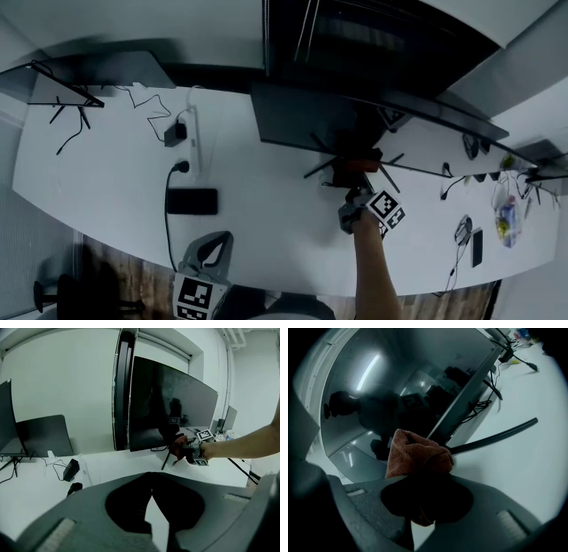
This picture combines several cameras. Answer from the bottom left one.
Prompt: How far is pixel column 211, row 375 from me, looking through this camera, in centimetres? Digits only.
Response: 59.4

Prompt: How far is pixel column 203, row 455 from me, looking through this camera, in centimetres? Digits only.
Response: 28.5

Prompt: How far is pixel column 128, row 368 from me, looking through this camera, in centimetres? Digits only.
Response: 54.9

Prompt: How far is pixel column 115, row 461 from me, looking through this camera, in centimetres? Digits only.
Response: 44.0

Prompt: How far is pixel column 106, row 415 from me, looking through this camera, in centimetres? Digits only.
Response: 60.3

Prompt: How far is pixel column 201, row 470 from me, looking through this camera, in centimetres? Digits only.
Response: 37.0

